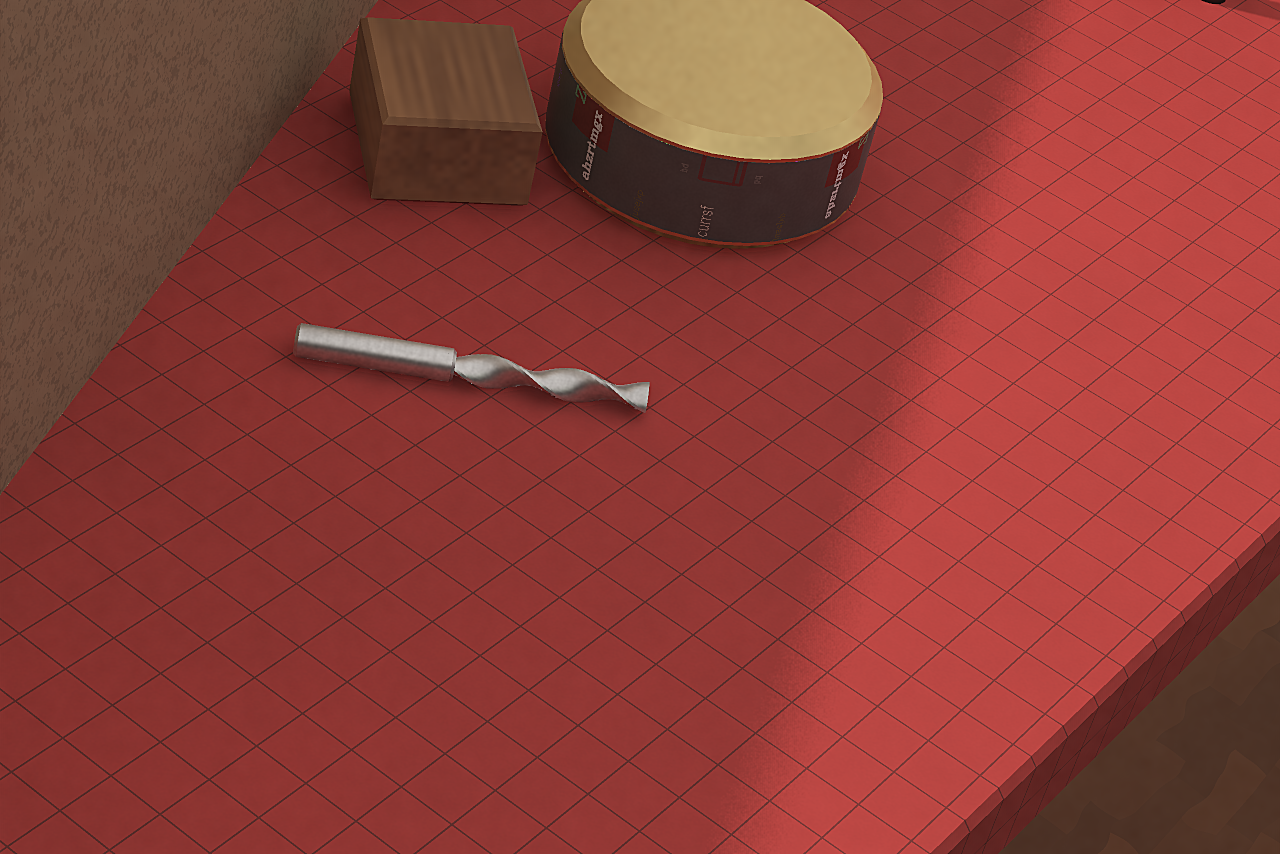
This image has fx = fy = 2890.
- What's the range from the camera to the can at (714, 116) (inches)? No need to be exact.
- 28 inches
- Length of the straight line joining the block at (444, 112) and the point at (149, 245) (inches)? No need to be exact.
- 4 inches
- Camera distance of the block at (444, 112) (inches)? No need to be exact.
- 28 inches
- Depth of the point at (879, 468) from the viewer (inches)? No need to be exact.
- 27 inches
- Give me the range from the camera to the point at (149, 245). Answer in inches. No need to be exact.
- 26 inches
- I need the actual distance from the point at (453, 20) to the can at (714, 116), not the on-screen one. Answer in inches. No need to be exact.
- 4 inches
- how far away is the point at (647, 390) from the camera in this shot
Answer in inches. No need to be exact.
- 27 inches
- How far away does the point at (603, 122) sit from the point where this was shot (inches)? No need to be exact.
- 29 inches
